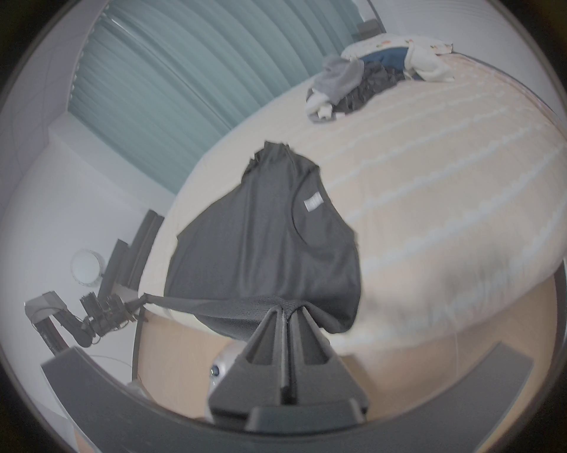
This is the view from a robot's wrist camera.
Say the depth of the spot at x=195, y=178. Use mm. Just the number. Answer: 1027
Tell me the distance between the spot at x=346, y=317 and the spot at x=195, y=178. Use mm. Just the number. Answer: 1235
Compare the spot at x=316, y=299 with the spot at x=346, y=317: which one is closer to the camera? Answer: spot at x=346, y=317
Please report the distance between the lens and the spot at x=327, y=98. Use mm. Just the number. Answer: 307
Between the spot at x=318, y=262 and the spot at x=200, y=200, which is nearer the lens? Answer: spot at x=318, y=262
